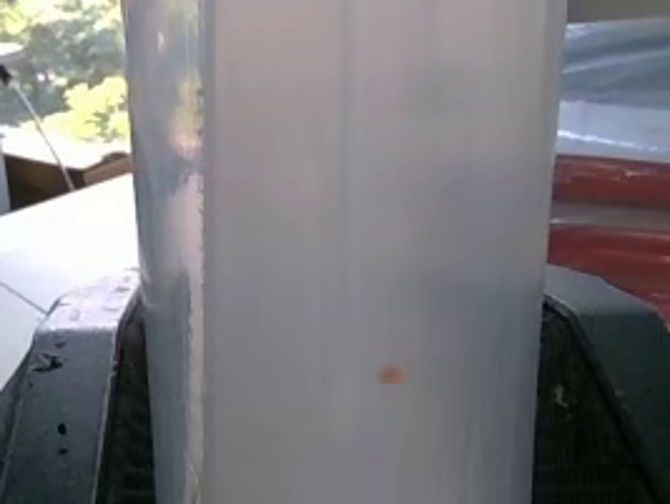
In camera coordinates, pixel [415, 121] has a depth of 7.1 cm.
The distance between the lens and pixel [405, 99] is 7.1 cm.
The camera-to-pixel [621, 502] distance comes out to 6.8 cm.
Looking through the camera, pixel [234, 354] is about 7.6 cm away.
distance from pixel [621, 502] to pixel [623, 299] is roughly 2.0 cm
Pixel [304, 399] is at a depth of 7.5 cm.
